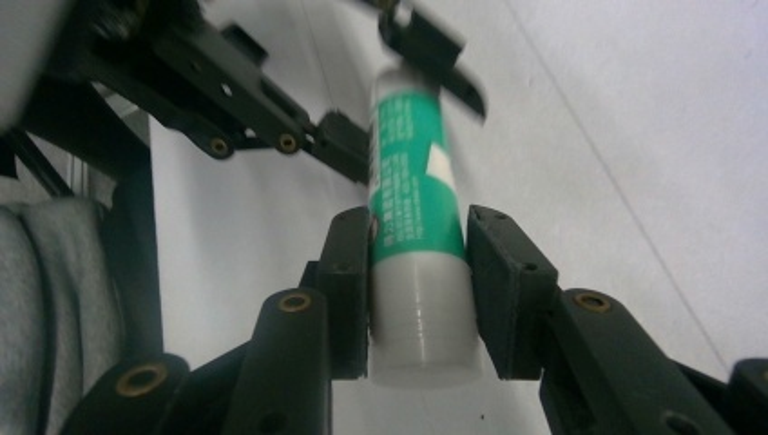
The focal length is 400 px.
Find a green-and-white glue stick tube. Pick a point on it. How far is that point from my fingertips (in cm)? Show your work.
Where the fingertips would meet: pixel (414, 240), depth ≈ 11.2 cm
Green-and-white glue stick tube: pixel (424, 357), depth ≈ 7.8 cm
Forward = object depth - fingertip depth = 7.8 - 11.2 = -3.4 cm
Right of the fingertips ≈ -0.1 cm
Down from the fingertips ≈ 2.1 cm
Distance = sqrt(forward^2 + right^2 + down^2) = sqrt((-3.4)^2 + (-0.1)^2 + 2.1^2) = 4.0 cm
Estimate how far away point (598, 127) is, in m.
0.152
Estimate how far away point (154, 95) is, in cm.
11.3
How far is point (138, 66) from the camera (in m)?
0.109
